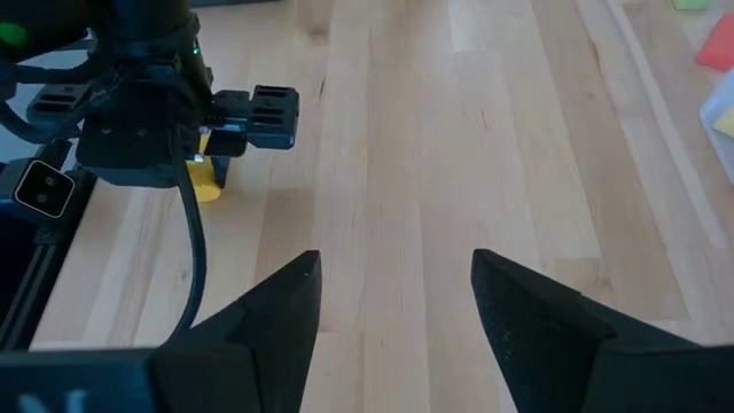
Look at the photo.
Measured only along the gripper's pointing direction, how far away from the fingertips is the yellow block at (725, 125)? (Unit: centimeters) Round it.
22 cm
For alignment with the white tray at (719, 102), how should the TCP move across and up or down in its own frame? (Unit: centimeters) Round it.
right by 29 cm / up by 3 cm
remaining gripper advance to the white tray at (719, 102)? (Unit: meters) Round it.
0.23 m
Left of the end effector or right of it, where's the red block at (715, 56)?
right
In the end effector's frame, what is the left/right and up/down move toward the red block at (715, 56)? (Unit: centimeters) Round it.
right by 33 cm / up by 7 cm
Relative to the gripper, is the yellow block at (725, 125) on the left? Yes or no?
no
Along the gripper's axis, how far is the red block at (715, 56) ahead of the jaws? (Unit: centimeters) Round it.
29 cm
